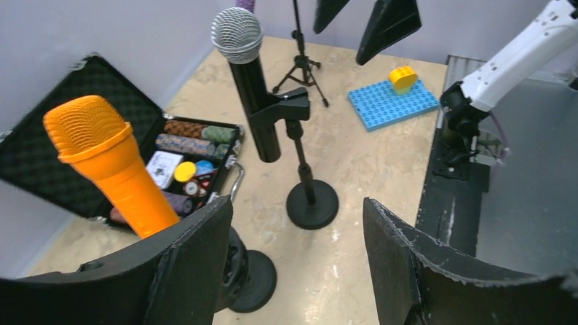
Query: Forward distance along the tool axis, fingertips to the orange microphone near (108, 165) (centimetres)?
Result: 6.4 centimetres
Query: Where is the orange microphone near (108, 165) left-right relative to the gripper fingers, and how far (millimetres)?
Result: 141 millimetres left
